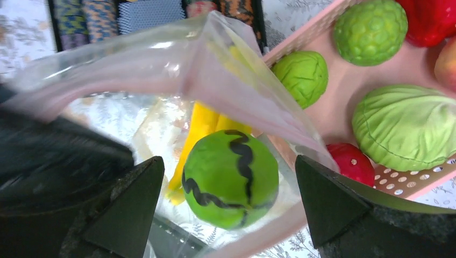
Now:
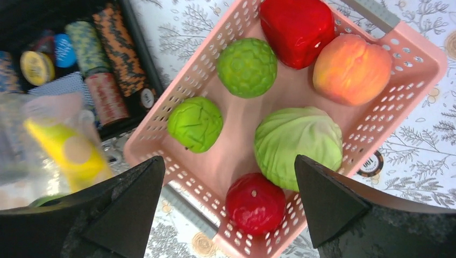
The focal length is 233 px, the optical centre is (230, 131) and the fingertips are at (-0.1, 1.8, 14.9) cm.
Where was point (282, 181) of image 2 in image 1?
[389, 156]
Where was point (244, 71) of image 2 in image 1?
[381, 33]
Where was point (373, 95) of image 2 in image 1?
out of view
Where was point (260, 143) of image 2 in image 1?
[373, 113]
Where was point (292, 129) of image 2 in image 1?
[419, 105]
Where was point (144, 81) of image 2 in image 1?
[252, 22]
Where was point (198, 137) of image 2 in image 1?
[307, 92]
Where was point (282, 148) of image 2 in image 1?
[404, 122]
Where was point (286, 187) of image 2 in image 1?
[388, 163]
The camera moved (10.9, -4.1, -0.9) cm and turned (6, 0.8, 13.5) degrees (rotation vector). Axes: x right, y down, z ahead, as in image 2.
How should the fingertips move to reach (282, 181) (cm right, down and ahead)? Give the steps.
Match in image 1: (389, 156)
Lens distortion: small
With the camera's turn undone = (389, 156) rotated by (-6, -0.8, -13.5) degrees = (390, 143)
Shift in x = 390 - 282 = 108 px
Pixels from centre = 390 - 230 = 160 px
Depth = (focal length * move right - pixels from centre * move ahead) / shift = (233 * 10.9 - 160 * (-0.9)) / 108 = (2539.7 - (-144)) / 108 = 2683.7 / 108 = 24.8 cm
Right of the camera = (x - centre x) * depth / focal length = (282 - 230) * 24.8 / 233 = 5.5 cm
Down from the camera = (y - centre y) * depth / focal length = (181 - 131) * 24.8 / 233 = 5.3 cm
From the fingertips = (right, down, depth) - fingertips = (5.5, 5.3, 24.8) - (-0.1, 1.8, 14.9) = (5.6, 3.5, 9.9) cm
Between the fingers? no
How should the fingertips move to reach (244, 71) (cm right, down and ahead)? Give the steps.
Match in image 1: (381, 33)
Lens distortion: small
With the camera's turn undone = (381, 33) rotated by (-6, -0.8, -13.5) degrees = (347, 31)
Shift in x = 347 - 244 = 103 px
Pixels from centre = 347 - 230 = 117 px
Depth = (focal length * move right - pixels from centre * move ahead) / shift = (233 * 10.9 - 117 * (-0.9)) / 103 = (2539.7 - (-105.3)) / 103 = 2645 / 103 = 25.7 cm
Right of the camera = (x - centre x) * depth / focal length = (244 - 230) * 25.7 / 233 = 1.5 cm
Down from the camera = (y - centre y) * depth / focal length = (71 - 131) * 25.7 / 233 = -6.6 cm
From the fingertips = (right, down, depth) - fingertips = (1.5, -6.6, 25.7) - (-0.1, 1.8, 14.9) = (1.6, -8.4, 10.8) cm
Between the fingers? no
